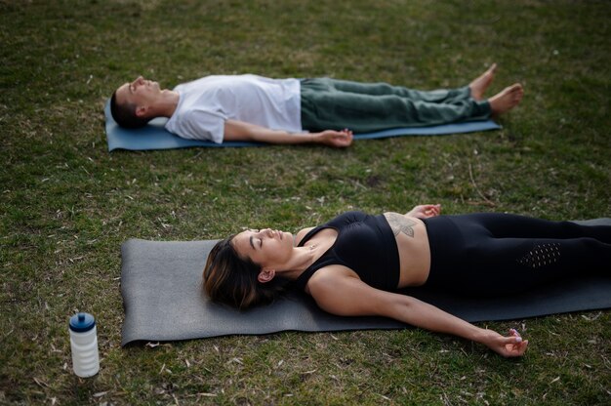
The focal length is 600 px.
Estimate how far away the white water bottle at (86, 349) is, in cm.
316.2
